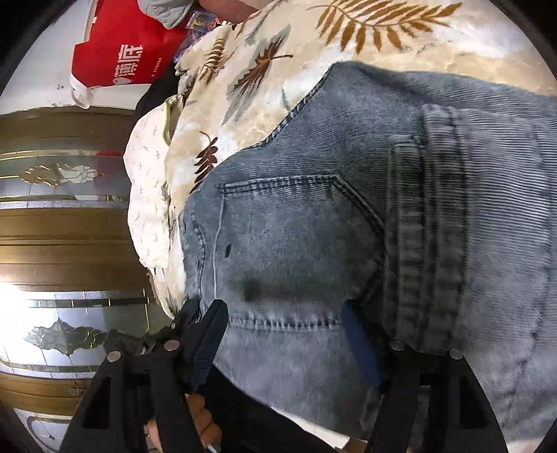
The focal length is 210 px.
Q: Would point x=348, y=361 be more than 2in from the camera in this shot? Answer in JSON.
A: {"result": true}
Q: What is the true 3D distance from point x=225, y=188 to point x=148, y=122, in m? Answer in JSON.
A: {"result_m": 0.473}
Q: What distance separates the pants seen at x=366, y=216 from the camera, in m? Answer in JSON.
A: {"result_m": 0.109}
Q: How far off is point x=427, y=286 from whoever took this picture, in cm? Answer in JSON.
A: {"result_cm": 8.4}
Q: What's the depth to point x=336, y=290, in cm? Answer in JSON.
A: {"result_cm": 11.9}
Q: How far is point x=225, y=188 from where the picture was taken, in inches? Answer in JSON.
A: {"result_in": 6.7}
